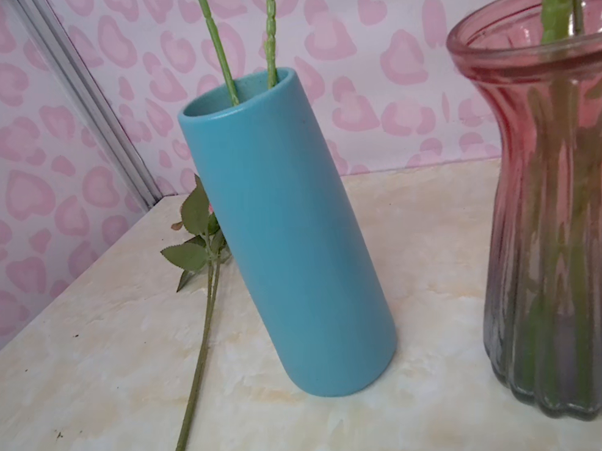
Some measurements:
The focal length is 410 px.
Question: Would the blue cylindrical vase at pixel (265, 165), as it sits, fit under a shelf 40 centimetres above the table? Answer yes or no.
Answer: yes

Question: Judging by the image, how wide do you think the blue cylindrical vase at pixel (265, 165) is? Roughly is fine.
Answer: 8 centimetres

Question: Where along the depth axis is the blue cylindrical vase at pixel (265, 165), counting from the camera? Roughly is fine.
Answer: 22 centimetres

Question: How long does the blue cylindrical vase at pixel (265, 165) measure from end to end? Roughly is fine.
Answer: 21 centimetres

